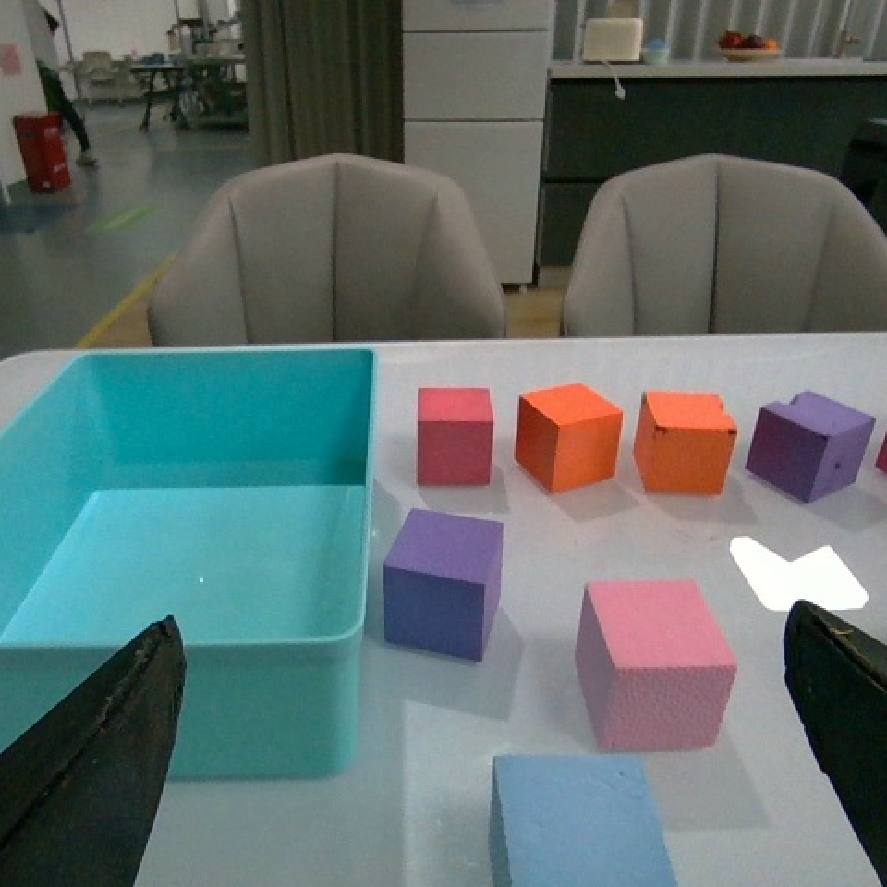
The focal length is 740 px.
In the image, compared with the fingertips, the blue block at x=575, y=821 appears lower.
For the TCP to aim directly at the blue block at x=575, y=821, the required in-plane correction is 5.9 centimetres to the right and 18.8 centimetres down.
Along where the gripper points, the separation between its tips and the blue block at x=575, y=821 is 9.2 centimetres.
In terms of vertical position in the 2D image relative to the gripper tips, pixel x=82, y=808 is further down.
